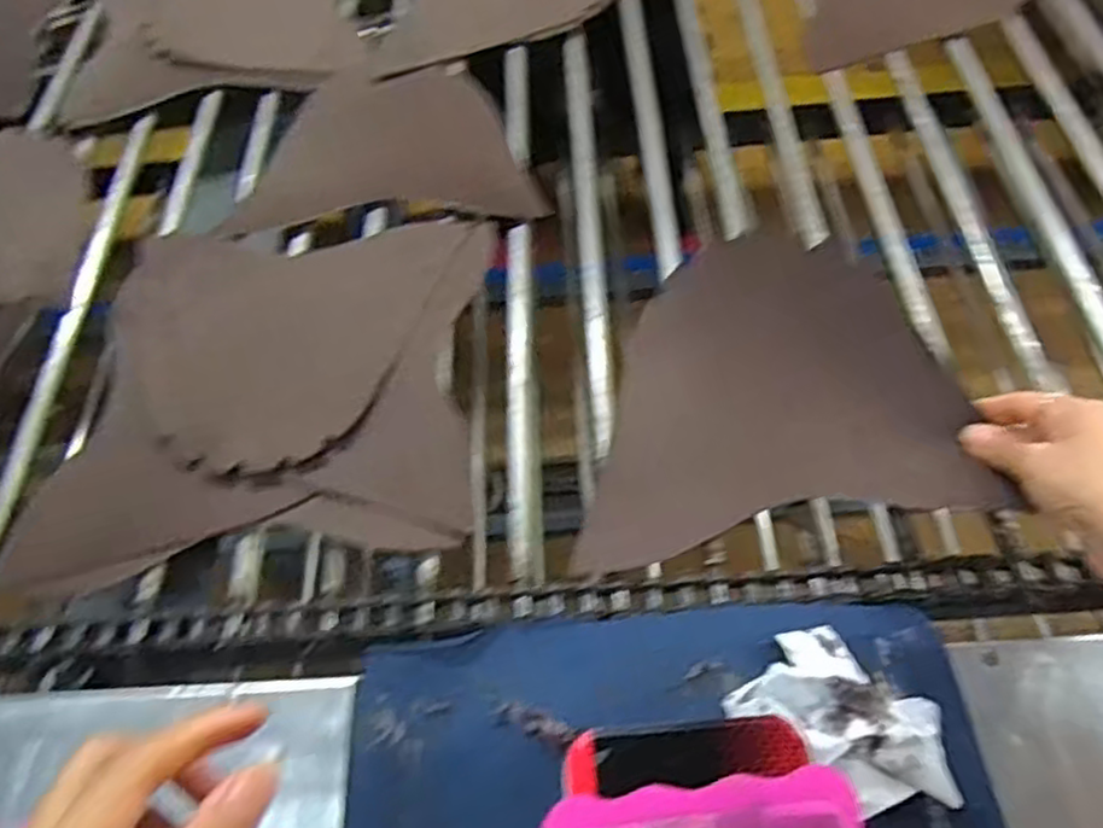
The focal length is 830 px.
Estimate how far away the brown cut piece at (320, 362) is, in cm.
60.7
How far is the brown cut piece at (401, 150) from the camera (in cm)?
72.7
